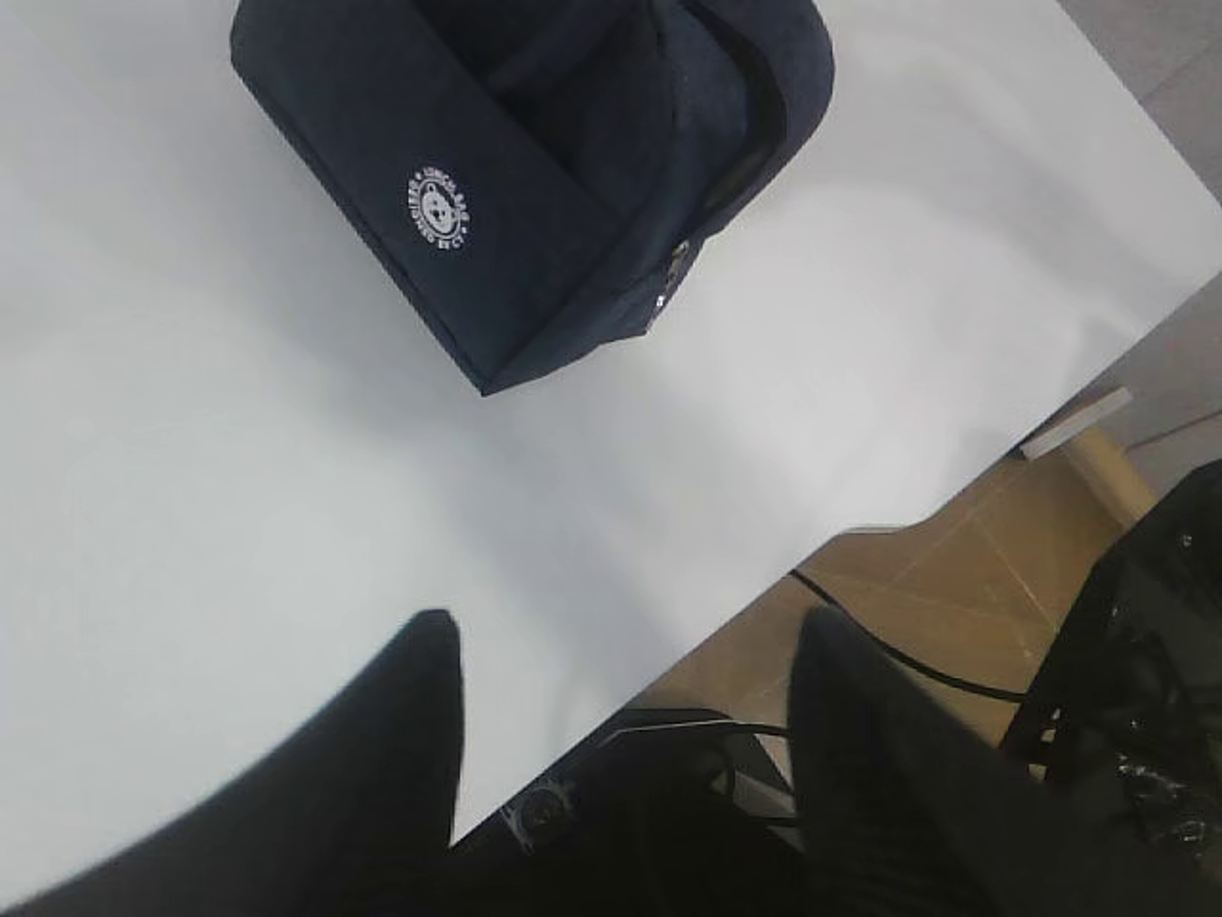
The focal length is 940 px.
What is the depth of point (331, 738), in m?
0.086
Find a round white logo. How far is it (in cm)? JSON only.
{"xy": [442, 209], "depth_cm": 42.7}
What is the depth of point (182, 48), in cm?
48.8
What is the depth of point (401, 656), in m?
0.102
